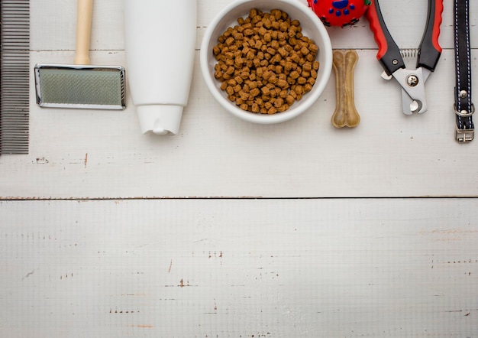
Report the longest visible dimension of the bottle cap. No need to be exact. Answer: 0.04 m
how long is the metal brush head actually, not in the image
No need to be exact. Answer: 0.09 m
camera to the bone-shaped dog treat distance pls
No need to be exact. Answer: 0.68 m
